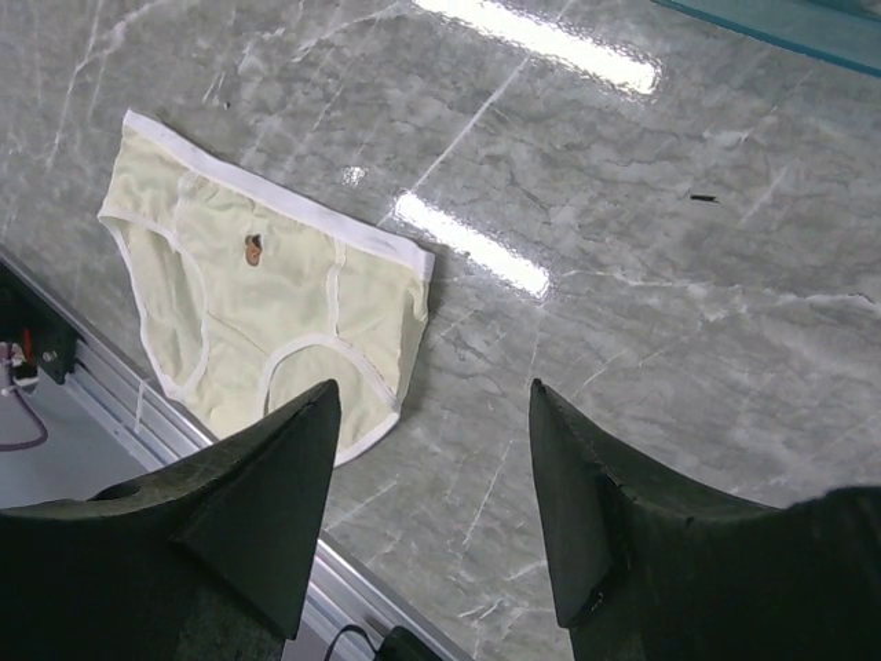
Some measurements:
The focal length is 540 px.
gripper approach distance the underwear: 0.173 meters
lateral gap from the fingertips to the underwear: 0.120 meters to the left
